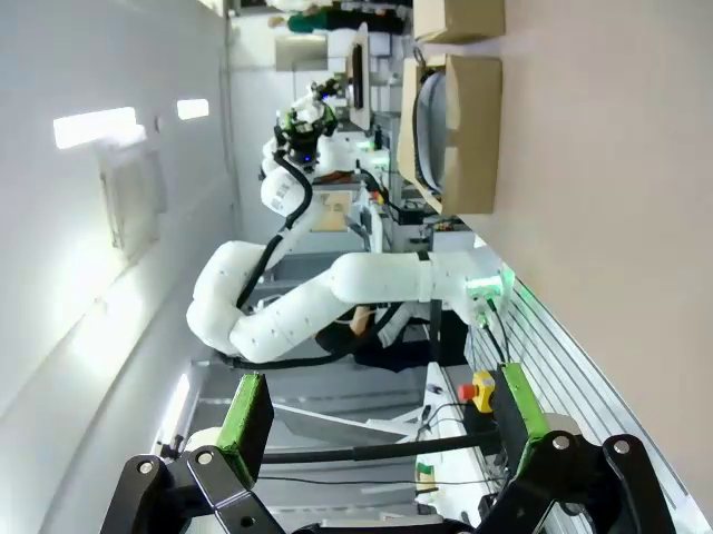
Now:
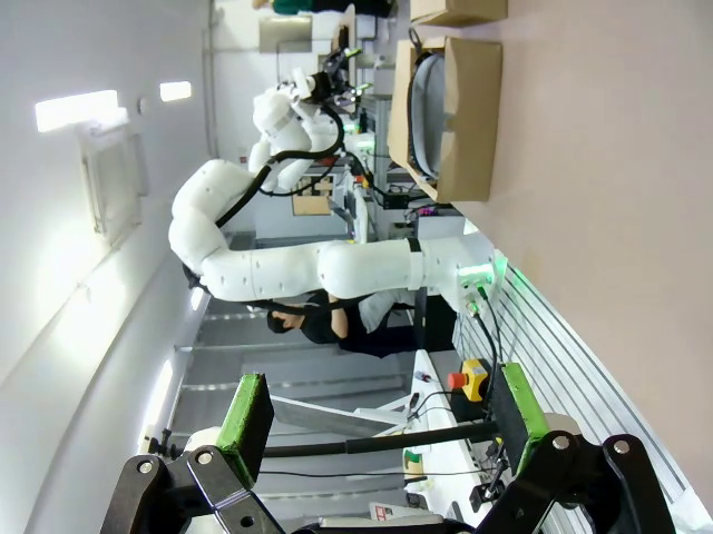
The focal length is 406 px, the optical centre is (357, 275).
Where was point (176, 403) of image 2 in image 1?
[192, 416]
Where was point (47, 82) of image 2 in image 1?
[65, 99]
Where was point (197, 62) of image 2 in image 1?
[214, 81]
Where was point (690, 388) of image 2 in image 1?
[681, 388]
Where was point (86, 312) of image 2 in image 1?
[103, 325]
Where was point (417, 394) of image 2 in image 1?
[429, 406]
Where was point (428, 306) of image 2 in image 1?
[443, 321]
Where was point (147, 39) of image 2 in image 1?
[164, 57]
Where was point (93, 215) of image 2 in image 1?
[111, 230]
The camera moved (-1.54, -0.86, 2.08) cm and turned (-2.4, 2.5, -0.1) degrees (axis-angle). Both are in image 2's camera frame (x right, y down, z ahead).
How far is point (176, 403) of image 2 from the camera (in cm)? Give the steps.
Match in image 1: (192, 416)
Lens distortion: too large to triangulate
Depth ~ 323.0 cm
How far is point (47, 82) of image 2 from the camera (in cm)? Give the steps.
Match in image 1: (65, 99)
Lens distortion: too large to triangulate
Depth ~ 159.2 cm
